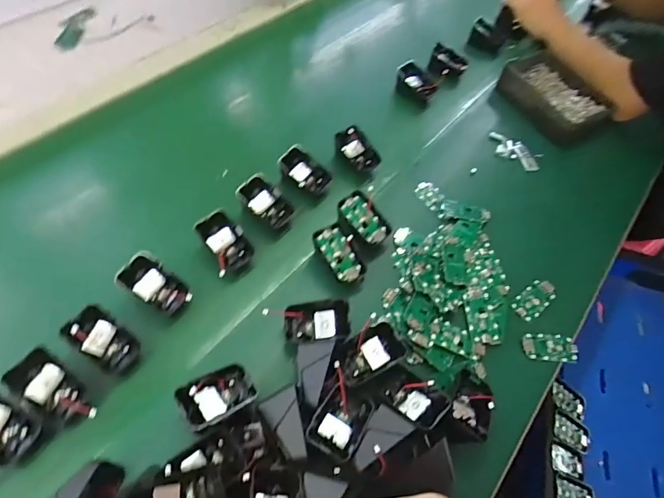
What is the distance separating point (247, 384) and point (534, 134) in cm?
61.6

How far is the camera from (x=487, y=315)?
49.9 centimetres

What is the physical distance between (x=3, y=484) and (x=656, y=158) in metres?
0.950

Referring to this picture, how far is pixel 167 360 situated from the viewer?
0.446 meters

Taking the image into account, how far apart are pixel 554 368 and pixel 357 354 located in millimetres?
228

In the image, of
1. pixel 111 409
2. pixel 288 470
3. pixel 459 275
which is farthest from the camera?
pixel 459 275

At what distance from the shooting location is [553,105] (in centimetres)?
69.5

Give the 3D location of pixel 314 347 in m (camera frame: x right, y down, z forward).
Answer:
(-0.017, 0.097, 0.425)

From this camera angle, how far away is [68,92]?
0.661 meters

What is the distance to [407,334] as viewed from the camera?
1.544 ft

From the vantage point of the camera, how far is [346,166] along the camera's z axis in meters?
0.612

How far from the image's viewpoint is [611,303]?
0.828 meters

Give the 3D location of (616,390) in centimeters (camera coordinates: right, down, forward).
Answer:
(53.1, 26.5, 80.8)

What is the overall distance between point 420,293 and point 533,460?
29.3cm

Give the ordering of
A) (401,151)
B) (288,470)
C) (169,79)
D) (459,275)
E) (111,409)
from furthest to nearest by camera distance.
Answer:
(401,151)
(169,79)
(459,275)
(111,409)
(288,470)

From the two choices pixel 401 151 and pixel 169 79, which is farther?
pixel 401 151

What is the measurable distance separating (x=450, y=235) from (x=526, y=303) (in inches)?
4.78

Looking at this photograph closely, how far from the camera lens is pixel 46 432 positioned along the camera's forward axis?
39.0 cm

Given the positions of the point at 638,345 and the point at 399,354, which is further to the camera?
the point at 638,345

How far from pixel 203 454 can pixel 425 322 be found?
0.856 feet

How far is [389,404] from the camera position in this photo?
412 millimetres

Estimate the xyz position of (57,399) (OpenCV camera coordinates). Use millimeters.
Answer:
(-255, 140, 402)

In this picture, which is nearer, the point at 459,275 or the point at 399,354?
the point at 399,354
